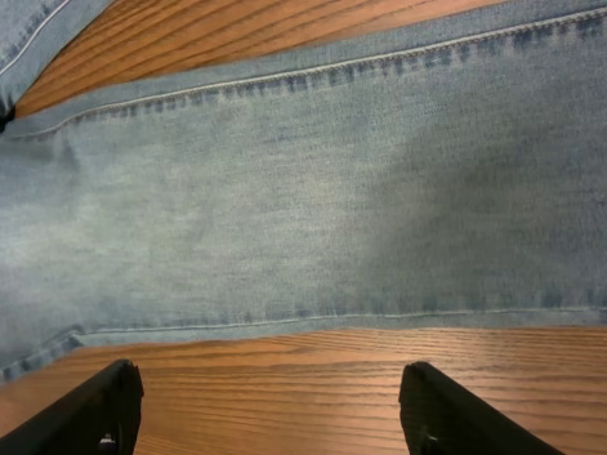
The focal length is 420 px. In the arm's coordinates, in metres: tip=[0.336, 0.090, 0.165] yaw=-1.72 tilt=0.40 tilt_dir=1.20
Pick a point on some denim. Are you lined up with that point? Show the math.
Denim: pixel (418, 175)
Spot straight below the gripper: (386, 197)
Error right in the image ~ 0.016 m
Error up in the image ~ 0.015 m
Image right, in the arm's axes = (cos(yaw), sin(yaw)) = (cos(-1.72), sin(-1.72)) = (-0.149, -0.989)
Image up, in the arm's axes = (-sin(yaw), cos(yaw)) = (0.989, -0.149)
Move = error right * image right + error up * image up = 0.016 * (-0.149, -0.989) + 0.015 * (0.989, -0.149) = (0.012, -0.018) m
Goal = tip + move = (0.336, 0.090) + (0.012, -0.018) = (0.348, 0.072) m
Distance to move = sqrt(0.012**2 + (-0.018)**2) = 0.022 m
Lined up (within 0.02 m)? 0.022 >= 0.02, so no
